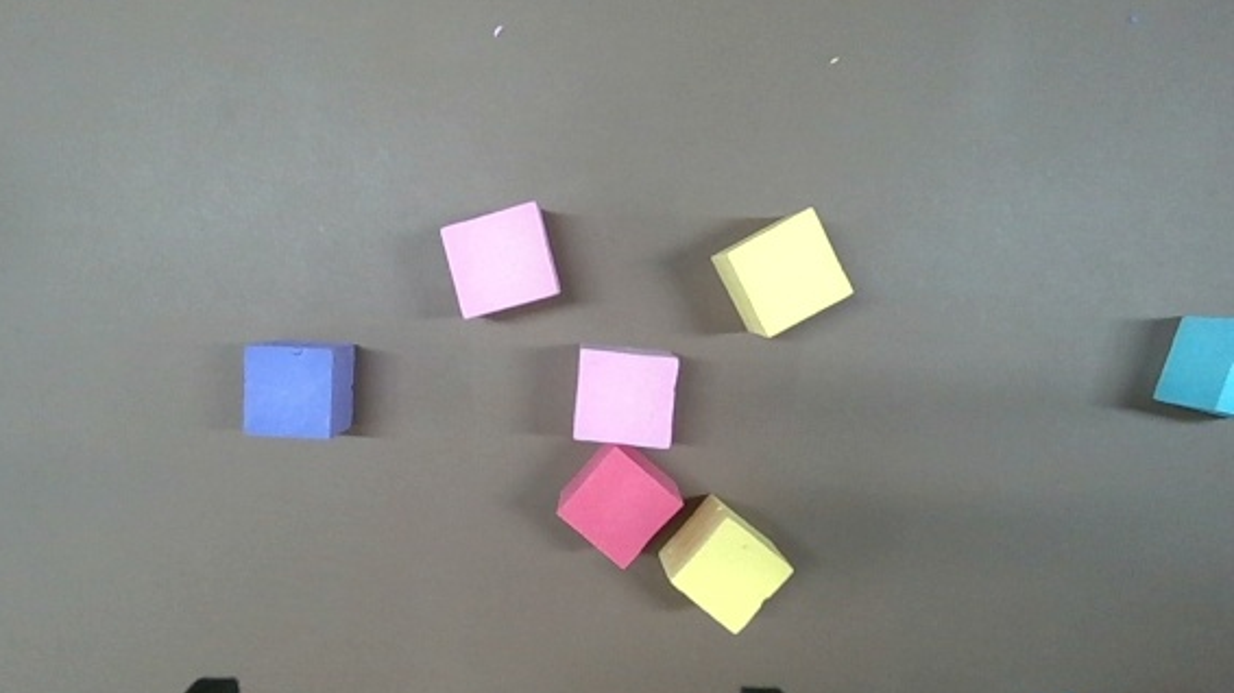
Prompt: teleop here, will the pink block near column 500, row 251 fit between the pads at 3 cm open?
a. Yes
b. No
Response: b. No

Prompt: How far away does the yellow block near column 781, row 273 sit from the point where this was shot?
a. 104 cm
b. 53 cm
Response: b. 53 cm

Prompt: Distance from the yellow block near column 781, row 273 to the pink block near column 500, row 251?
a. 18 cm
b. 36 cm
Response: a. 18 cm

